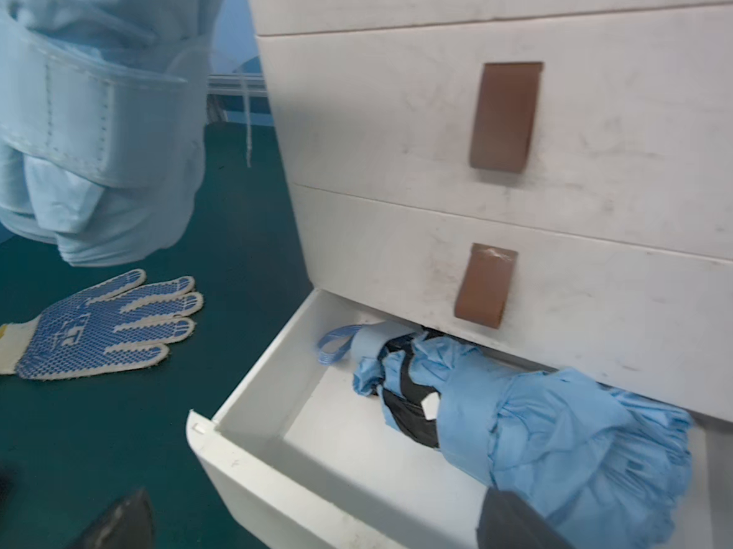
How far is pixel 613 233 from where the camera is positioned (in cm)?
18.9

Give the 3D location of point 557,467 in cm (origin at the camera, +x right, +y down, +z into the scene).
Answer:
(8.8, 8.6, 21.1)

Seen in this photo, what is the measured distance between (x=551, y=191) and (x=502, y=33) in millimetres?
62

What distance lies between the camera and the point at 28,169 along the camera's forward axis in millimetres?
97

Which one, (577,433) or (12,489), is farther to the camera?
(12,489)

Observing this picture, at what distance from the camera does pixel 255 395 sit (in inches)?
9.98

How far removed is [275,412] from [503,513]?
0.216m

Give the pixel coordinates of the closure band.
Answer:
(71, 121)

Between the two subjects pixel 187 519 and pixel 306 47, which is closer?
pixel 306 47

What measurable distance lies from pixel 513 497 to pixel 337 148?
7.33 inches

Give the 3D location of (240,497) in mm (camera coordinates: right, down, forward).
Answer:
(-70, 113, 217)

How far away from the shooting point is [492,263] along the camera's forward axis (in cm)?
21.8

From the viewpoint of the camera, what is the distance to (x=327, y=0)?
192 millimetres

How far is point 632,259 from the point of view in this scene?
191mm

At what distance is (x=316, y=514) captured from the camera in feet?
0.609

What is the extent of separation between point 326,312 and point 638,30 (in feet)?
0.739

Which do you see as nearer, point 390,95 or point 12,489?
point 390,95

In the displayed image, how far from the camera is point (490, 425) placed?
23.8 centimetres
